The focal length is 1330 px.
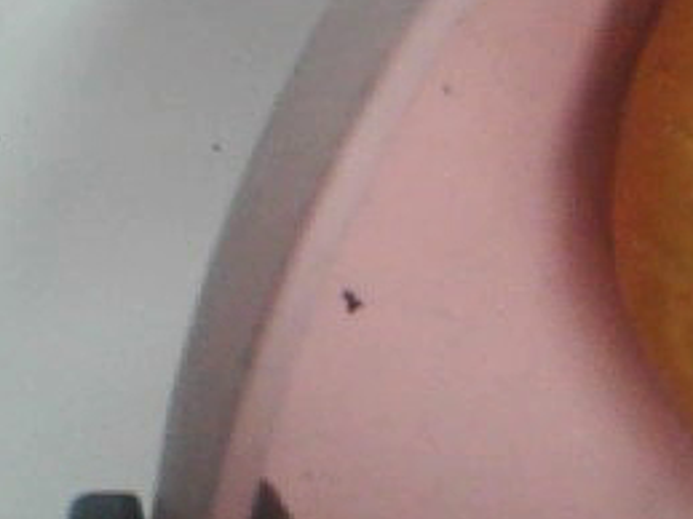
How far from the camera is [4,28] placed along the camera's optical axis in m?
0.178

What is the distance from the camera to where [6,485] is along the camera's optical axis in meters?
0.199

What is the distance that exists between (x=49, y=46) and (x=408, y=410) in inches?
3.39

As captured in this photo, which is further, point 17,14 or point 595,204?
point 17,14

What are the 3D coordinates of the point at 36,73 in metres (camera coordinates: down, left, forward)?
(-0.026, 0.043, 0.183)

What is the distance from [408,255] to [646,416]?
0.037 m

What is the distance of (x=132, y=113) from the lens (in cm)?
19.5

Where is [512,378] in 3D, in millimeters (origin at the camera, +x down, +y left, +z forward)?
(11, -16, 133)

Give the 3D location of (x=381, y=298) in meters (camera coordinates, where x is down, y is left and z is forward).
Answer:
(0.003, -0.003, 0.120)

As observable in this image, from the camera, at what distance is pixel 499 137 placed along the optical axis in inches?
4.87

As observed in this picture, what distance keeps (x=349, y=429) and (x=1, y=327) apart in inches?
3.36

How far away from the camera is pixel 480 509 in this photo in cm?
13.4

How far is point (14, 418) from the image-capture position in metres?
0.197

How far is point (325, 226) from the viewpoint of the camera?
0.093 meters

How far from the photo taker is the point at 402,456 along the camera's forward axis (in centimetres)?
12.7

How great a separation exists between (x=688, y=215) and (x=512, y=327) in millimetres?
19

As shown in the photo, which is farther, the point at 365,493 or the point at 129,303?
the point at 129,303

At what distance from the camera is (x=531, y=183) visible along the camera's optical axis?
0.128 metres

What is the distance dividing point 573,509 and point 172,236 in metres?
0.085

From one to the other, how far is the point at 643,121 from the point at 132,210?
0.301 ft

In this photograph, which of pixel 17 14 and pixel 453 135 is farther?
pixel 17 14
